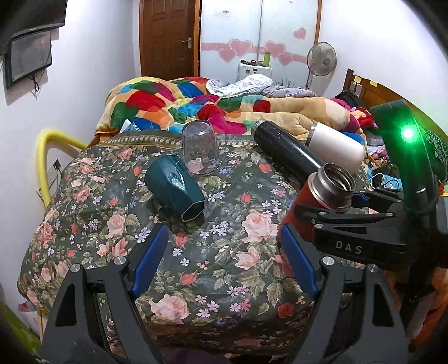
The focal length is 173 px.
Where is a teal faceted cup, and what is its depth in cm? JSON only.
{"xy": [176, 187], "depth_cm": 22.2}
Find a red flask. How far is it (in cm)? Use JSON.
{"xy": [321, 196], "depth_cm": 14.3}
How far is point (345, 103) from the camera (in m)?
1.06
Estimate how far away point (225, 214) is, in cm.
26.0
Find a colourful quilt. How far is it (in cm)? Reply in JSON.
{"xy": [173, 103], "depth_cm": 73.4}
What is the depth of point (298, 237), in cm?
9.5
